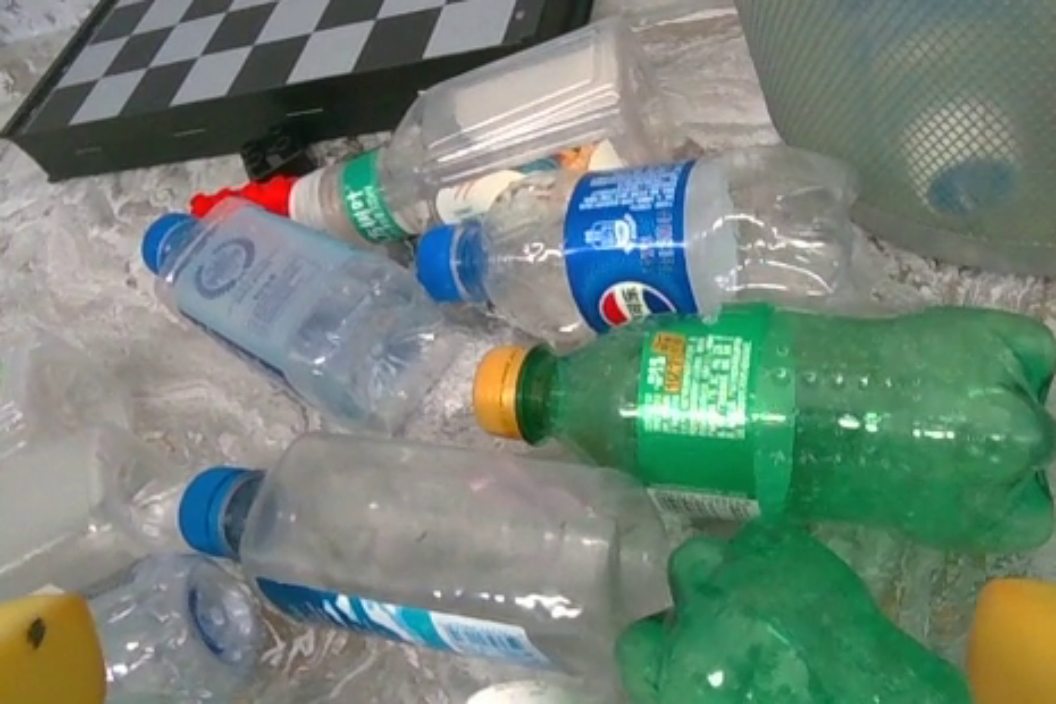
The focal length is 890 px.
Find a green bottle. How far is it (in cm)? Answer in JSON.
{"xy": [909, 425], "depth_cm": 20.9}
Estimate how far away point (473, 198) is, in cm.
34.2
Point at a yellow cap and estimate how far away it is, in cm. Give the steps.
Position in the image: (493, 384)
Endpoints: (495, 434), (502, 348)
Apparent size = √((502 - 495)² + (434 - 348)²) = 86 px
Actual size ≈ 2.7 cm
Distance = focal length × actual size / apparent size = 890 × 2.7 / 86 = 27.9 cm
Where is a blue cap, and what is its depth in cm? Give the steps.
Position in the image: (207, 498)
Endpoints: (202, 550), (225, 467)
Apparent size = √((225 - 202)² + (550 - 467)²) = 86 px
Actual size ≈ 2.8 cm
Distance = focal length × actual size / apparent size = 890 × 2.8 / 86 = 29.0 cm
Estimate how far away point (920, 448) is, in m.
0.208
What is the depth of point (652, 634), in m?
0.211
